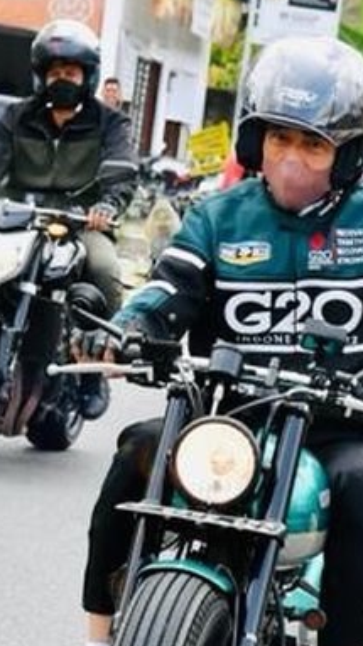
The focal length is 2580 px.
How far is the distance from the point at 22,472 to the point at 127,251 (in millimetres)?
18013

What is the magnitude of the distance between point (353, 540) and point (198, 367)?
50cm

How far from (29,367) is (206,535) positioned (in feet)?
20.1

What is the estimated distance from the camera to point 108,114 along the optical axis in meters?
11.3

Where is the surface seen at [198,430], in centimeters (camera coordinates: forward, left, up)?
(468, -3, -19)

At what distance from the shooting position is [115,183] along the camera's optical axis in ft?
36.4

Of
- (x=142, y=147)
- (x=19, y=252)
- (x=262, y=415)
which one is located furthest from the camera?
(x=142, y=147)

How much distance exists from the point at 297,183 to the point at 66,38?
5498 mm

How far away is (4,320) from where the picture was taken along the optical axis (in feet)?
34.8

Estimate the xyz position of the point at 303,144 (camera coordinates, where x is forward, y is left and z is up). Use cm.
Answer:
(538, -25, 37)

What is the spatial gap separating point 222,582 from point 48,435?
23.2ft

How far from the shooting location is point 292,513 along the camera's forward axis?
497cm

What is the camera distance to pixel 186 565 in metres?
4.60

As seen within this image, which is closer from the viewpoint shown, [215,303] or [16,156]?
[215,303]

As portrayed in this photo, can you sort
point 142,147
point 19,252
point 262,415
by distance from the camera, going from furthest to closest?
point 142,147 > point 19,252 > point 262,415

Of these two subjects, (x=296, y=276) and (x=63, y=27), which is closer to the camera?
(x=296, y=276)

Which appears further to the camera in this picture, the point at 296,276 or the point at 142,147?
the point at 142,147

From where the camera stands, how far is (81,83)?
36.1 ft

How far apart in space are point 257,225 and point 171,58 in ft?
124

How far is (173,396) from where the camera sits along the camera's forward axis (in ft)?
16.0

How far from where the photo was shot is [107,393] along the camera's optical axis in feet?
38.5

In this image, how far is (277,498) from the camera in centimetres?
481

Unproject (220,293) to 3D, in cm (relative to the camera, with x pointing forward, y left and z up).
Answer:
(547, -8, 6)
